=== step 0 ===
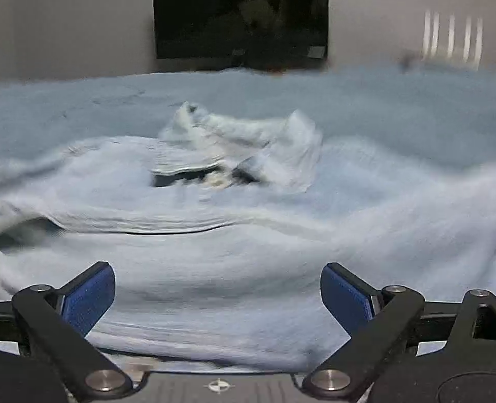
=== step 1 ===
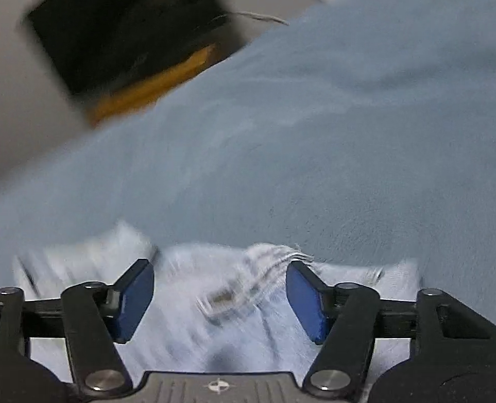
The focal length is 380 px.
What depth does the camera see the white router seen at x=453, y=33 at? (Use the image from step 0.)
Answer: Approx. 1.66m
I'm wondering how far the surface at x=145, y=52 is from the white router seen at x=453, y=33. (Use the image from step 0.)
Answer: Approx. 1.69m
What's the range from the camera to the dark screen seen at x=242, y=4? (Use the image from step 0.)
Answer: Approx. 1.71m
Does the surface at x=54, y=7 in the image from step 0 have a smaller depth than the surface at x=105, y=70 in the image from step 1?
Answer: Nope
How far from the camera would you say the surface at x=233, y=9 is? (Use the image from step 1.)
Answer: Approx. 1.59m
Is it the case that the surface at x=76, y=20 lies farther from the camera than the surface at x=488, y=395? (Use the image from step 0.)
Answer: Yep
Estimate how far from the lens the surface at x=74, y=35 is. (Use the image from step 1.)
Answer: Approx. 1.53m
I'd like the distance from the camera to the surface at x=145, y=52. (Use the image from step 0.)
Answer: Approx. 2.00m
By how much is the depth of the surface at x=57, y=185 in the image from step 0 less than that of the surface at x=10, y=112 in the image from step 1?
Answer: 1.56m
